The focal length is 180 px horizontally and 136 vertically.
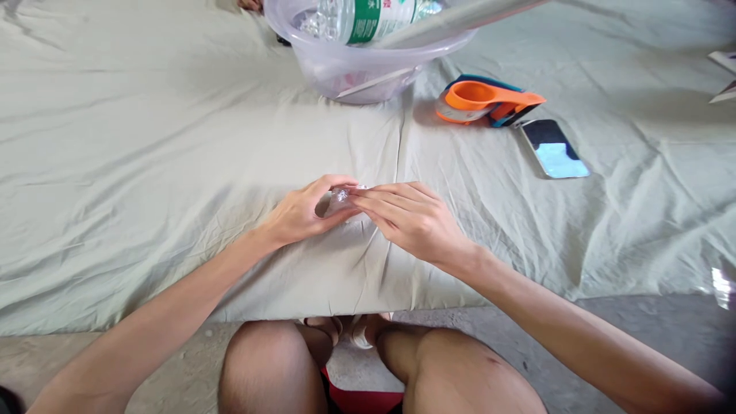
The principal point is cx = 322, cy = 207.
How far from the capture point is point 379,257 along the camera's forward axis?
26.9cm

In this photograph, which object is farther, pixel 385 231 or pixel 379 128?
pixel 379 128

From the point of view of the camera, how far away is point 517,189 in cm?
31.6

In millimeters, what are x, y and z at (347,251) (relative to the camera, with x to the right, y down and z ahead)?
(37, 86, 269)

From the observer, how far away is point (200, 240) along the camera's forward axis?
10.73 inches

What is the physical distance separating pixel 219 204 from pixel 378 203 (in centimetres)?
24.6

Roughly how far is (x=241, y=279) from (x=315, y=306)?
0.114 meters

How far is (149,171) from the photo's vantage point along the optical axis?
306 mm

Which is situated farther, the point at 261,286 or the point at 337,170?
the point at 337,170

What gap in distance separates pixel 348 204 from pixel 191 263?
0.251 meters

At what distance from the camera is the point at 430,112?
0.363 meters

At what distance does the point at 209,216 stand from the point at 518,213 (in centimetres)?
50.5

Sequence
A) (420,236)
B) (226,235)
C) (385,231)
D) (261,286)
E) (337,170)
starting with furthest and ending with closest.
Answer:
(337,170) → (226,235) → (261,286) → (385,231) → (420,236)

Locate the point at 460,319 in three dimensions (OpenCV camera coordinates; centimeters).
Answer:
(53.0, 56.5, 69.4)

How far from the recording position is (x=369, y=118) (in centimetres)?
35.6

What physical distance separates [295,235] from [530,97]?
0.492m

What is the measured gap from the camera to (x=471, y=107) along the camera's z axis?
12.35 inches

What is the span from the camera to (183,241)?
26.7 centimetres

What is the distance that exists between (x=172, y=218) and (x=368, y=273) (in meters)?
0.316

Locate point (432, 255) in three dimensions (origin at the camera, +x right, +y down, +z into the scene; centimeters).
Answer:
(11.6, 6.7, 19.2)

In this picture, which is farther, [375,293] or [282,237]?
[375,293]

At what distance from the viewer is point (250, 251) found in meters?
0.219

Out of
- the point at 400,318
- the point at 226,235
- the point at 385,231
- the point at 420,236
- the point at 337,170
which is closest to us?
the point at 420,236
